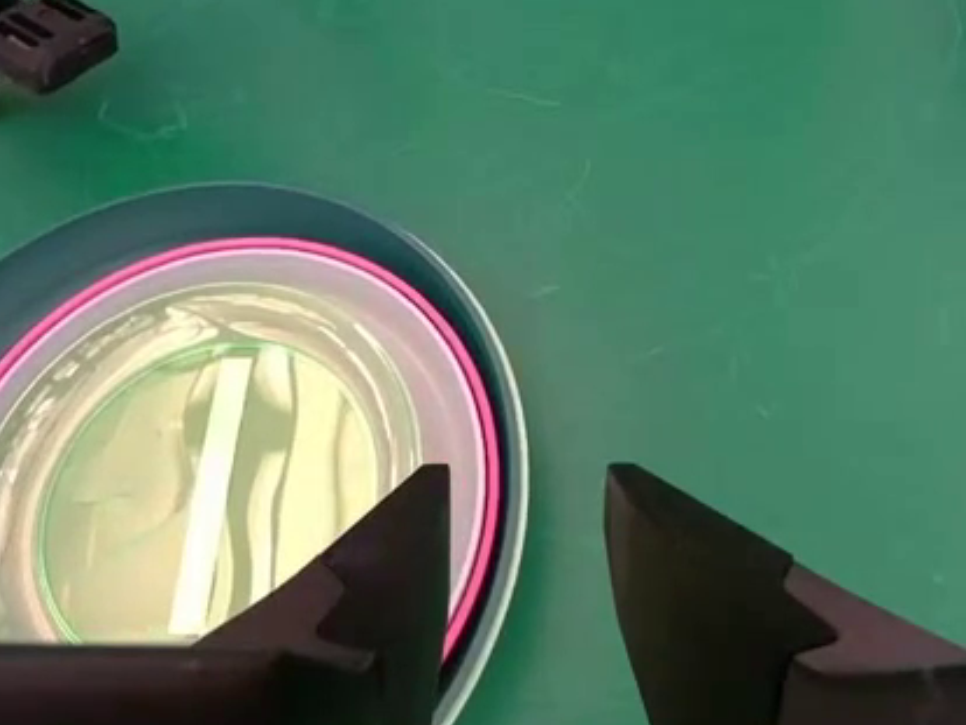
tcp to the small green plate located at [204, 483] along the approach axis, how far 0.139 m.
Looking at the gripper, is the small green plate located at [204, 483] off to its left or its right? Left.
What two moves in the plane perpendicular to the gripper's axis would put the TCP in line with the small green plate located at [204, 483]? 0.099 m left; 0.076 m down.
